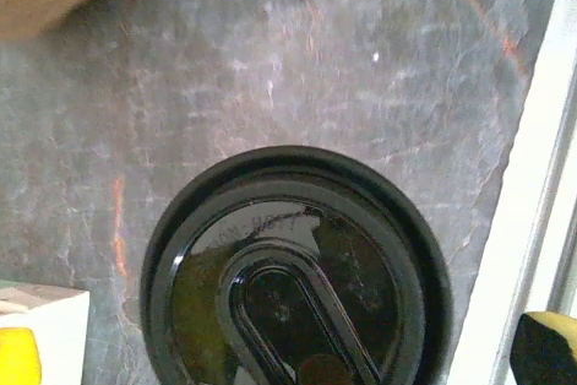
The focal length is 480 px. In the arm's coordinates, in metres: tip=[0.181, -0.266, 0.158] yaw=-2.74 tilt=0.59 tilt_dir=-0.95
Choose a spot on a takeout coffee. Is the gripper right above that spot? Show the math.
Takeout coffee: pixel (295, 299)
Where the gripper would land: (293, 306)
Error right in the image ≈ 0.001 m
Error up in the image ≈ 0.002 m
Image right, in the arm's axes = (cos(yaw), sin(yaw)) = (cos(-2.74), sin(-2.74)) = (-0.920, -0.391)
Image up, in the arm's axes = (-sin(yaw), cos(yaw)) = (0.391, -0.920)
Move = error right × image right + error up × image up = 0.001 × (-0.920, -0.391) + 0.002 × (0.391, -0.920) = (0.000, -0.002) m
Target = tip + move = (0.181, -0.266) + (0.000, -0.002) = (0.181, -0.268) m
Distance to move = √(0.000² + (-0.002)²) = 0.002 m
Lined up (within 0.02 m)? 0.002 < 0.02, so yes
